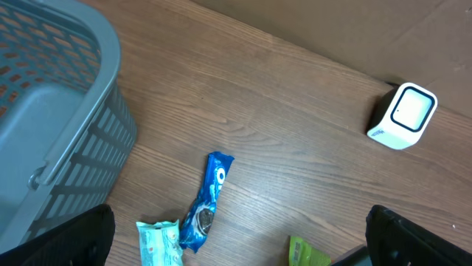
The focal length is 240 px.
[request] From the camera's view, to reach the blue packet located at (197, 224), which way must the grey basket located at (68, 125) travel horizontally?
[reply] right
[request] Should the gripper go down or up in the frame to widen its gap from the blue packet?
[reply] up
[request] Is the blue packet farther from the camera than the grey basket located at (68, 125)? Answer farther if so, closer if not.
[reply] farther
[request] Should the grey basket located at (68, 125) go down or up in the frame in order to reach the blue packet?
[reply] down
